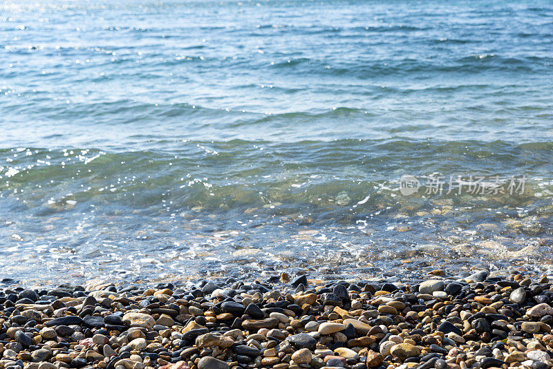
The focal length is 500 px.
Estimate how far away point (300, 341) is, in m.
3.47
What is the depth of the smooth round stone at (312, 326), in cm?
367.6
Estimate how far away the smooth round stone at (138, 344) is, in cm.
344.5
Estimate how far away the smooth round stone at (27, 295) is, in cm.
428.5
